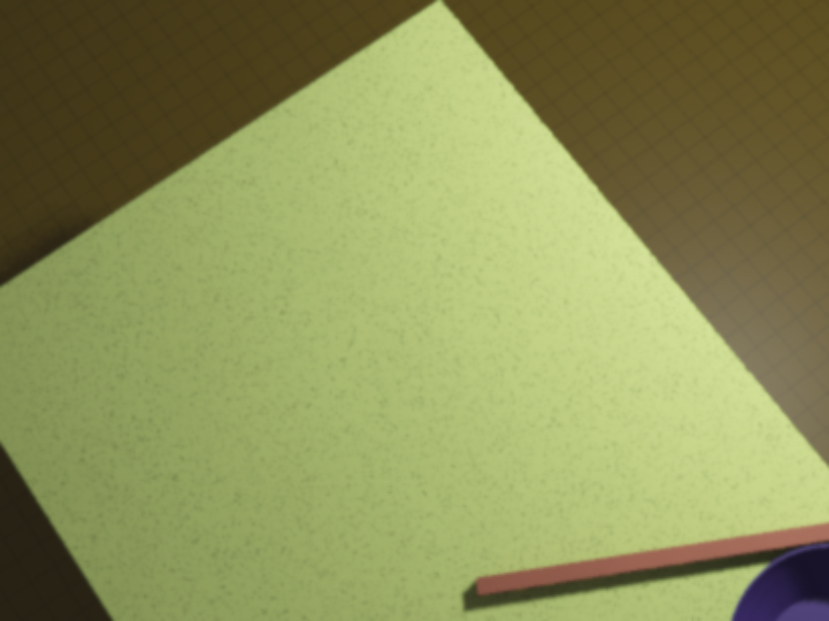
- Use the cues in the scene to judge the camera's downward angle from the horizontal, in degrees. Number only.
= 72
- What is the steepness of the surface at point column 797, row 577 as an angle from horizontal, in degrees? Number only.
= 48
